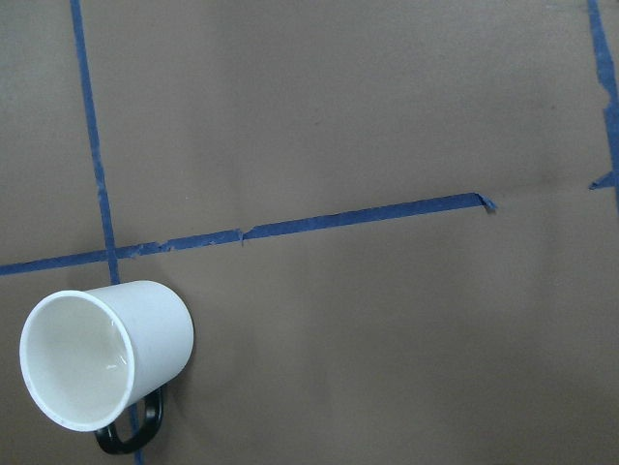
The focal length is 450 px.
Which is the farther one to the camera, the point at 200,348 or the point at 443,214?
the point at 200,348

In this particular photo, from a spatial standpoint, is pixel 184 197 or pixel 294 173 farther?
pixel 184 197

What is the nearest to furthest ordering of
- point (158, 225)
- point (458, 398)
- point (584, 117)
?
point (584, 117) → point (458, 398) → point (158, 225)

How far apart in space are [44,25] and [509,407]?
0.499m

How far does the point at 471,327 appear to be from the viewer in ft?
1.028

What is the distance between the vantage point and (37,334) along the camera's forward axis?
0.318 metres

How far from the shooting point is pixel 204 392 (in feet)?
1.223

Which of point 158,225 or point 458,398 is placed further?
point 158,225

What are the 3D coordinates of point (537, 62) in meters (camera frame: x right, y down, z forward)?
(0.151, -0.112, 0.297)

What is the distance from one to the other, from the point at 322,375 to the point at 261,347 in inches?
2.10

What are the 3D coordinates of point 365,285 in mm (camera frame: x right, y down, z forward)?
(40, 40, 333)

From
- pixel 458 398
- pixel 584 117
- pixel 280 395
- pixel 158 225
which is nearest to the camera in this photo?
pixel 584 117

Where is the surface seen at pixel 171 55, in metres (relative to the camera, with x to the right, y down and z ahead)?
(-0.116, -0.146, 0.372)

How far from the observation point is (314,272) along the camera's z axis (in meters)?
0.343

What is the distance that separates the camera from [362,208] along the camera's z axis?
0.332 metres

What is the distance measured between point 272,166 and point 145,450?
0.271m

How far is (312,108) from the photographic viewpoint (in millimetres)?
340

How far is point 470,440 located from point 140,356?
0.777 feet

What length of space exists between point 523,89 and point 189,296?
29.6cm

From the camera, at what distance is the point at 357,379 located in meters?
0.337

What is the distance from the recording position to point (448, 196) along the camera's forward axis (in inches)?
12.39

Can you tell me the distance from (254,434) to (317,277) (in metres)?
0.139

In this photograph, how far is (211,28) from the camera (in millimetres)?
361
